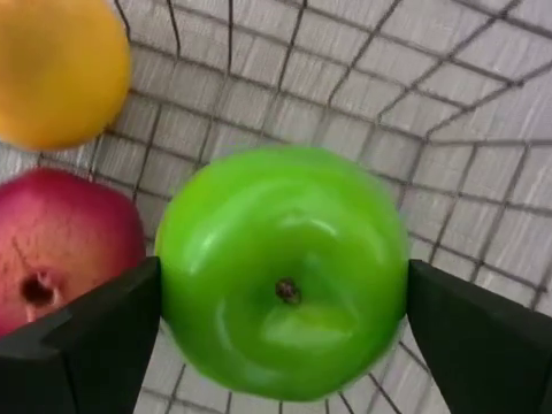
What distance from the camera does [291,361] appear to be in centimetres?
9.6

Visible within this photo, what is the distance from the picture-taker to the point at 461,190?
20.9 centimetres

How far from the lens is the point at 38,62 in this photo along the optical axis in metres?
0.13

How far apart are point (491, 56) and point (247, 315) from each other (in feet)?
0.64

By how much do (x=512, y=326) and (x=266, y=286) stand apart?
5.2 centimetres

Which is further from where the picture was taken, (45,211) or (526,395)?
(45,211)

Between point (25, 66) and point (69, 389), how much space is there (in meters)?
0.12

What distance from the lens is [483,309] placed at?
0.08m

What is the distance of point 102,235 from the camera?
13.8 centimetres

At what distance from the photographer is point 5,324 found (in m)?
0.12

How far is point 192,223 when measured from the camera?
0.10 m

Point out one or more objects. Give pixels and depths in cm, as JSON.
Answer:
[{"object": "yellow-orange fruit", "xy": [35, 70], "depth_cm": 12.8}, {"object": "red apple", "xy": [35, 247], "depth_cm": 12.7}, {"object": "green apple", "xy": [282, 270], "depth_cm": 9.6}]

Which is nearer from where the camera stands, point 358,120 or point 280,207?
point 280,207

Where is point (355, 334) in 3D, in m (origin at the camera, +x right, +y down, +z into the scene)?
(0.020, 0.033, 0.097)

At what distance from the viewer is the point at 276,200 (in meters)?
0.10

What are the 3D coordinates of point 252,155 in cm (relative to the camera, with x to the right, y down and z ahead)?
(-0.7, -1.5, 10.6)

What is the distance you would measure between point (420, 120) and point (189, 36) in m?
0.13

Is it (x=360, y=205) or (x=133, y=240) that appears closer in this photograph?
(x=360, y=205)
